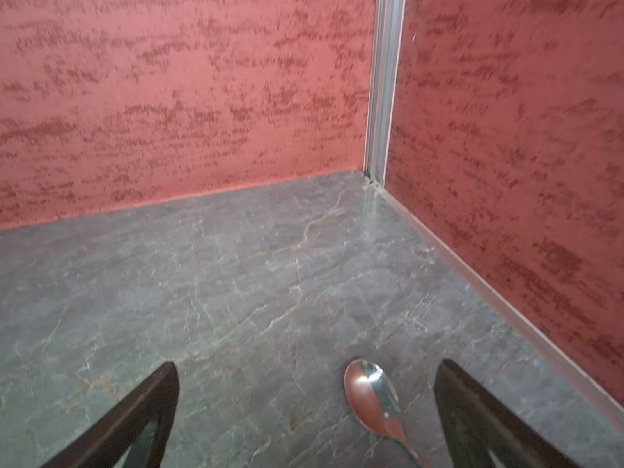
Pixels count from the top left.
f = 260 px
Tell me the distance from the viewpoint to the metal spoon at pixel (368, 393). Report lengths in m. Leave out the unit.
0.188

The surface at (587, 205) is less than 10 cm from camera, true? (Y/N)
N.

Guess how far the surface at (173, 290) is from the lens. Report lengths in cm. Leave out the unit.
28.7

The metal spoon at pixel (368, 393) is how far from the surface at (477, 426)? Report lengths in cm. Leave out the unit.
12.5

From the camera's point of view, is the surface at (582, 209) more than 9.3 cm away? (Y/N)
Y.

